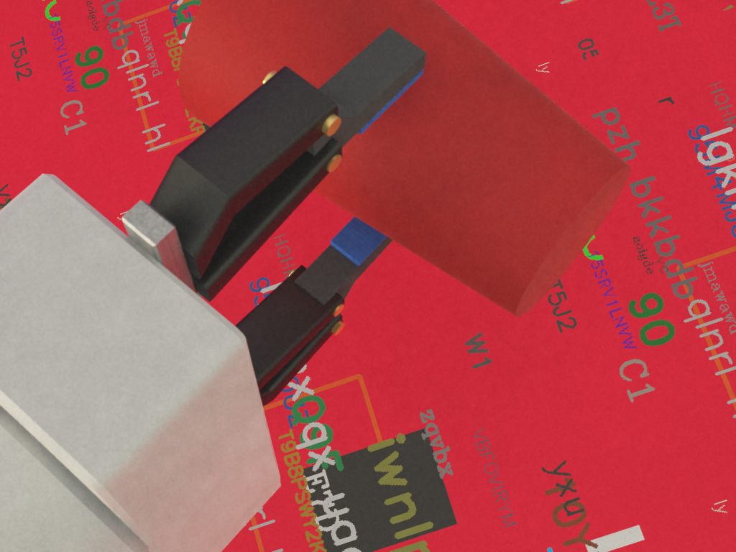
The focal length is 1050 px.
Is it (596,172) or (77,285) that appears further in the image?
(596,172)

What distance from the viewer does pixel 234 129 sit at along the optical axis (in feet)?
0.704

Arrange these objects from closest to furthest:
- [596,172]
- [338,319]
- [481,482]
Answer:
[596,172] → [338,319] → [481,482]

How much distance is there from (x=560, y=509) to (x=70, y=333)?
22.1cm

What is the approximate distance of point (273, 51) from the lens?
10.57 inches

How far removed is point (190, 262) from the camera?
21.7 centimetres

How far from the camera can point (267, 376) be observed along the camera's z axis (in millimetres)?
298

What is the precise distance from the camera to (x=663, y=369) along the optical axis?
1.229ft

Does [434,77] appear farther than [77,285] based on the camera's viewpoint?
Yes

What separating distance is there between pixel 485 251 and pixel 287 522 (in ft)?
0.538

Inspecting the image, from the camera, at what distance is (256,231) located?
0.746 ft

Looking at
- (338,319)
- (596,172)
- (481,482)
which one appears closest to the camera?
(596,172)

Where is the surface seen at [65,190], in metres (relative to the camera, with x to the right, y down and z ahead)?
(-0.062, -0.018, 0.213)

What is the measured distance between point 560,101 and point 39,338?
26.1 cm

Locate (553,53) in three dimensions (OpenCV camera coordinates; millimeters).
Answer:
(73, -88, 412)

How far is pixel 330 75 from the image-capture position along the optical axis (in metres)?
0.265

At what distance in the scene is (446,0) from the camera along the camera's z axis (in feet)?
1.392

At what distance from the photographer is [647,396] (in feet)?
1.224

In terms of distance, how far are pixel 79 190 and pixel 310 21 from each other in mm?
193

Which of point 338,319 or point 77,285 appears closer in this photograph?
point 77,285

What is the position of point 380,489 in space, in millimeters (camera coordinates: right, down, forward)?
(5, 77, 379)

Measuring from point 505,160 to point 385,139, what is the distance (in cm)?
3.1
